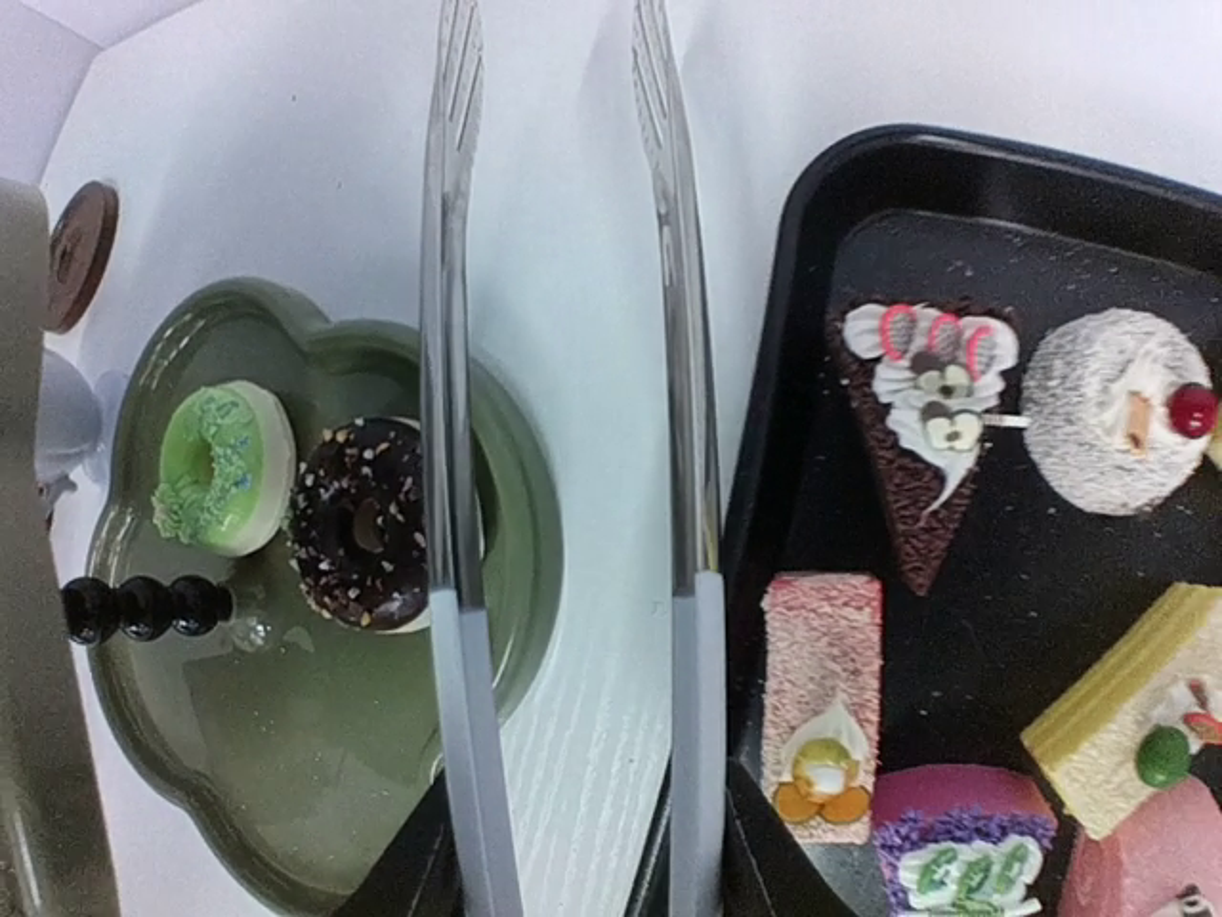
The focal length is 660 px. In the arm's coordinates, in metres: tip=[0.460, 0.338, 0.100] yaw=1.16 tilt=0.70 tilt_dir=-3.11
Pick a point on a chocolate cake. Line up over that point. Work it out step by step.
Chocolate cake: at (948, 352)
Spot straight below the gripper: (593, 794)
Offset right in the picture ≈ 0.068 m
Offset up in the picture ≈ 0.080 m
Picture right, in the arm's axes = (cos(yaw), sin(yaw)) = (cos(1.16), sin(1.16)) = (0.399, 0.917)
Picture up, in the arm's axes = (-sin(yaw), cos(yaw)) = (-0.917, 0.399)
Move = offset right × picture right + offset up × picture up = 0.068 × (0.399, 0.917) + 0.080 × (-0.917, 0.399) = (-0.046, 0.094) m
New position = tip + move = (0.460, 0.338) + (-0.046, 0.094) = (0.414, 0.432) m
Distance to move = √((-0.046)² + 0.094²) = 0.105 m
Lined up already (within 0.02 m)? 0.105 ≥ 0.02, so no
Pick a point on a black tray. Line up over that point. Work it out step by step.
Black tray: at (913, 214)
Spot straight below the gripper: (593, 794)
Offset right in the picture ≈ 0.072 m
Offset up in the picture ≈ 0.135 m
Picture right, in the arm's axes = (cos(yaw), sin(yaw)) = (cos(1.16), sin(1.16)) = (0.399, 0.917)
Picture up, in the arm's axes = (-sin(yaw), cos(yaw)) = (-0.917, 0.399)
Move = offset right × picture right + offset up × picture up = 0.072 × (0.399, 0.917) + 0.135 × (-0.917, 0.399) = (-0.095, 0.120) m
New position = tip + move = (0.460, 0.338) + (-0.095, 0.120) = (0.365, 0.458) m
Distance to move = √((-0.095)² + 0.120²) = 0.153 m
Lined up already (within 0.02 m)? 0.153 ≥ 0.02, so no
